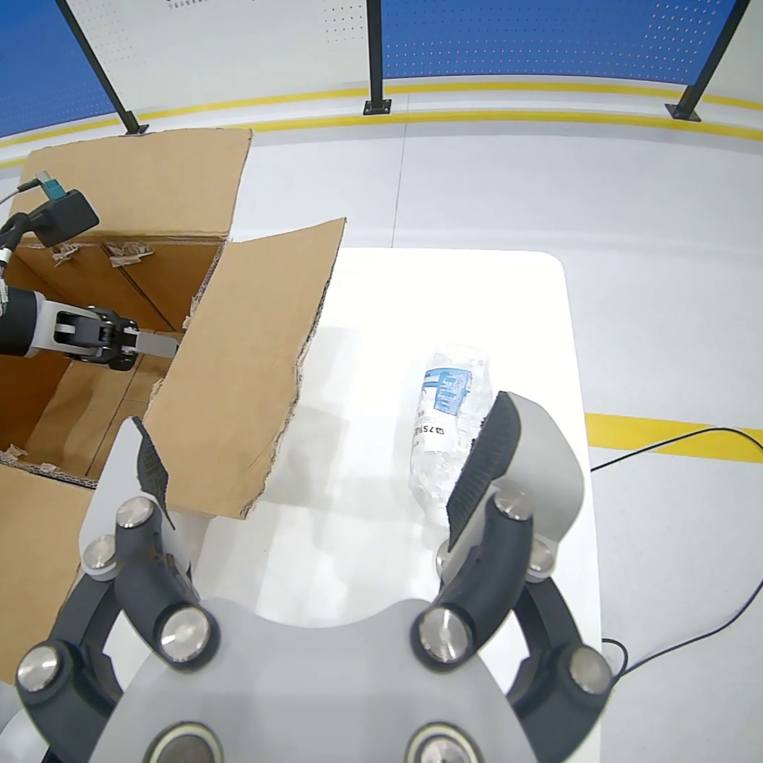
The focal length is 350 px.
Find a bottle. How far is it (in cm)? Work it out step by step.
Location: (454, 401)
Opposite edges: (419, 504), (472, 347)
Size in the image = sqrt((472 - 419)**2 + (504 - 347)**2) = 166 px
True size ~ 16.8 cm
Distance from the camera = focal length * true size / size in the image = 350 * 16.8 / 166 = 35.4 cm
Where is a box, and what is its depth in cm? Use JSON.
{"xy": [236, 308], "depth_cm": 27.2}
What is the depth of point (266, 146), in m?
1.80
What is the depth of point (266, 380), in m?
0.23
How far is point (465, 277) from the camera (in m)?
0.47
